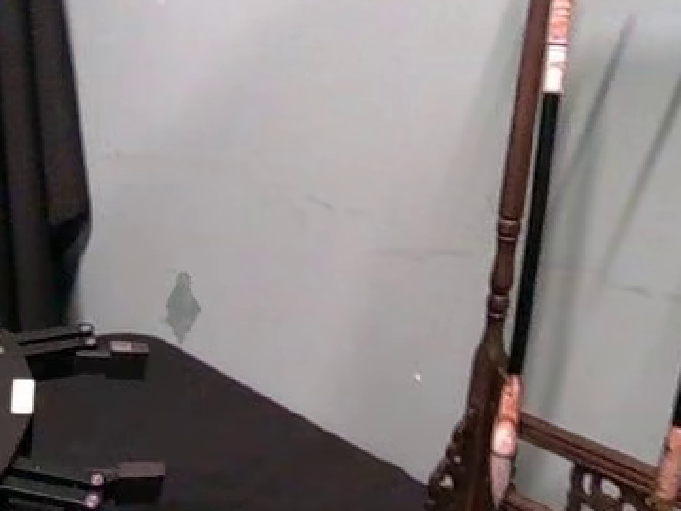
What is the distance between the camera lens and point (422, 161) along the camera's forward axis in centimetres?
50.4

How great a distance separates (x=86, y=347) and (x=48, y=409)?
30.6cm

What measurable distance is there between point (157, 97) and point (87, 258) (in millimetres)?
279

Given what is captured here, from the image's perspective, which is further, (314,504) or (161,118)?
(161,118)

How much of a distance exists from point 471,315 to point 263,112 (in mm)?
267

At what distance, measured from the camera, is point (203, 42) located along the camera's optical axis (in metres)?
0.695

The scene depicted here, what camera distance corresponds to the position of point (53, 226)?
92.7 cm

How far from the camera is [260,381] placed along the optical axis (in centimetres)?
67.3

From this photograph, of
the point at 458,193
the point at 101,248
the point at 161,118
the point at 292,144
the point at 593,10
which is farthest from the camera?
the point at 101,248

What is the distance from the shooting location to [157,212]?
2.615 feet

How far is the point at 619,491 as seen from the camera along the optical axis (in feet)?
1.124

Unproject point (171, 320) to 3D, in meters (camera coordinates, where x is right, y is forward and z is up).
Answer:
(-0.180, 0.797, -0.071)

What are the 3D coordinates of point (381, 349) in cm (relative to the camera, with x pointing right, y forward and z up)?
(3.0, 54.8, -7.0)

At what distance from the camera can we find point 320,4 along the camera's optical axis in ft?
1.870

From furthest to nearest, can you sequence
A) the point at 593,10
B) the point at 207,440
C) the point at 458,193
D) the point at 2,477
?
the point at 207,440 > the point at 458,193 > the point at 593,10 > the point at 2,477

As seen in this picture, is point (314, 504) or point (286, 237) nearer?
point (314, 504)

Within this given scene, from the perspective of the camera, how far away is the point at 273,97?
24.57 inches

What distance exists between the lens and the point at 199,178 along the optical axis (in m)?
0.726

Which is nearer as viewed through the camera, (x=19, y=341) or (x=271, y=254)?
(x=19, y=341)

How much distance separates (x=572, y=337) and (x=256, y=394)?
33.0 centimetres

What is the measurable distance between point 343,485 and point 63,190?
0.575 meters

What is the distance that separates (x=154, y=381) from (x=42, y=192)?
0.351m

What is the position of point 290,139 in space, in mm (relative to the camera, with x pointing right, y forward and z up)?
(-40, 611, 93)
